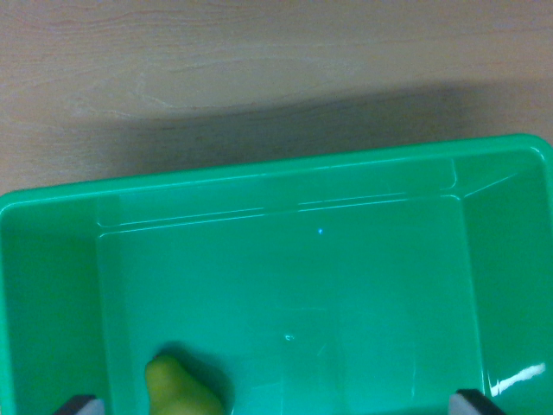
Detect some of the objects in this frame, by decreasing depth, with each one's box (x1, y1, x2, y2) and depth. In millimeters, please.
1. green plastic bin: [0, 135, 553, 415]; 490 mm
2. green pear: [145, 355, 224, 415]; 455 mm

